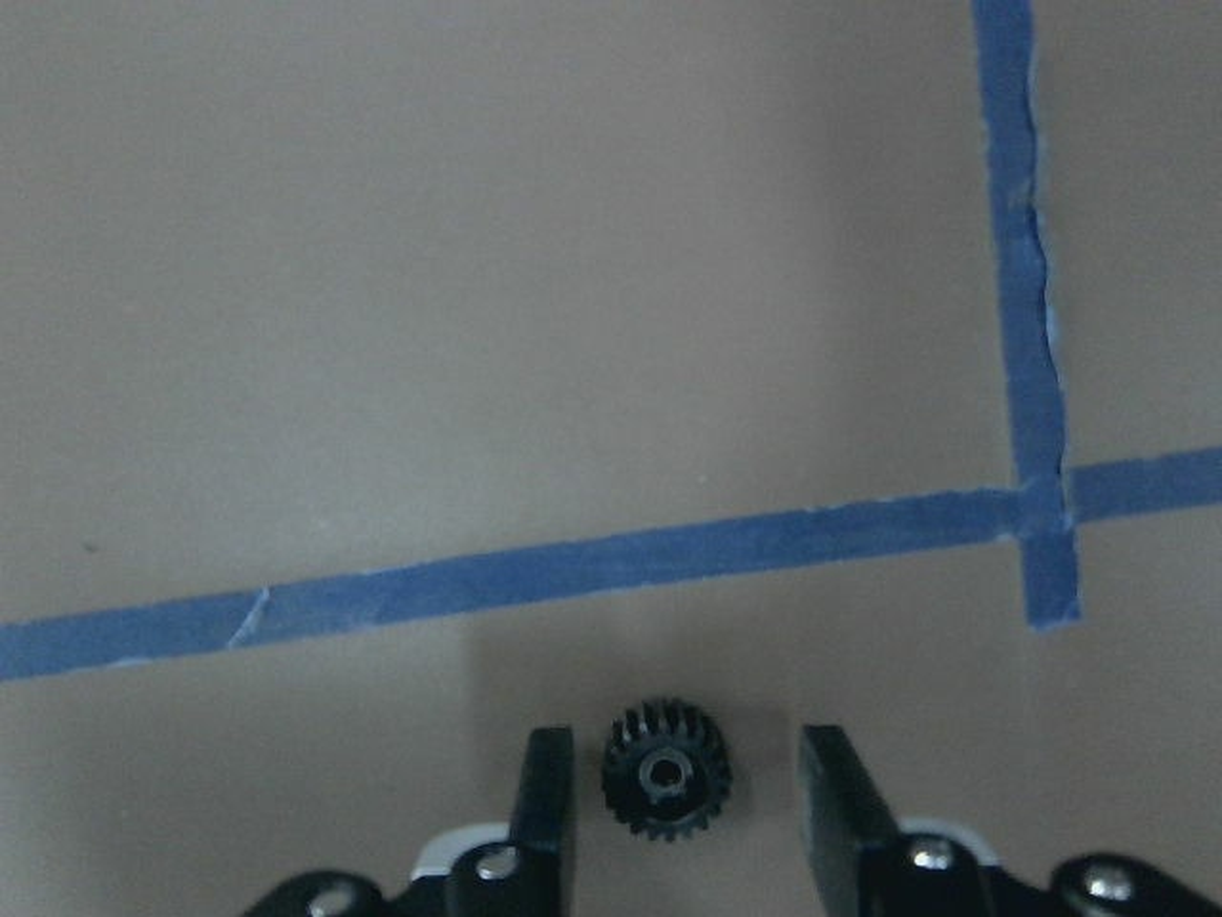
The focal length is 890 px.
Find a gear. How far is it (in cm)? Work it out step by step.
Pixel: (669, 778)
Edge pixels: (666, 700), (666, 837)
Span in pixels = 837 - 700 = 137 px
Physical span ≈ 2.4 cm
Distance from the camera = focal length * physical span / span in pixels = 890 * 2.4 / 137 = 15.6 cm
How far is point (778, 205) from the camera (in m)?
0.149
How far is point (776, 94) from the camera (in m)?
0.147
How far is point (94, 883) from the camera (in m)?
0.159
